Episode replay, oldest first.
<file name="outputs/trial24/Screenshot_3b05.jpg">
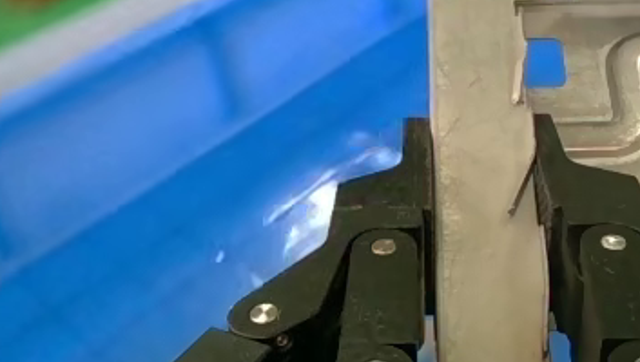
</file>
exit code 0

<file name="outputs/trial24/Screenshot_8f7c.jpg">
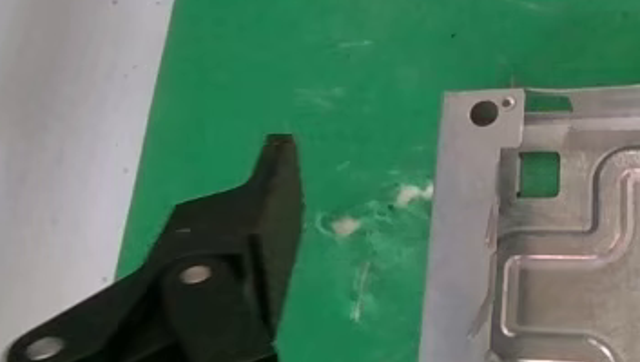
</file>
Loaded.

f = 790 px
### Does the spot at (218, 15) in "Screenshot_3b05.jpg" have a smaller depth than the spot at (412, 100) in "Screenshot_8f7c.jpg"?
Nope

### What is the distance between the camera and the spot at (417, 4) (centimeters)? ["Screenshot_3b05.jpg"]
Approx. 49.9 centimetres

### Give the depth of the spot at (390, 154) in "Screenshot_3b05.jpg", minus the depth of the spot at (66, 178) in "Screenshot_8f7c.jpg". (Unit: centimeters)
-8.3 centimetres

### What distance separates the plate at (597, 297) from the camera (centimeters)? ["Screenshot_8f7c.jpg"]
Approx. 20.9 centimetres

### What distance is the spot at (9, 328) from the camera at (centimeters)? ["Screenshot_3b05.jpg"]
Approx. 38.2 centimetres

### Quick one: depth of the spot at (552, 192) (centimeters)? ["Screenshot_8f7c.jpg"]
Approx. 22.3 centimetres

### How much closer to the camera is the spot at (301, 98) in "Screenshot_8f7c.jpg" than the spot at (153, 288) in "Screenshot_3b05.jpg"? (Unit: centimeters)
10.0 centimetres

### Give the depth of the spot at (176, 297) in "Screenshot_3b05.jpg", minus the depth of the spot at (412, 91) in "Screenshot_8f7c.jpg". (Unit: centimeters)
11.0 centimetres

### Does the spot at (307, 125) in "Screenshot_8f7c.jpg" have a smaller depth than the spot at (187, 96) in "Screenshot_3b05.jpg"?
Yep

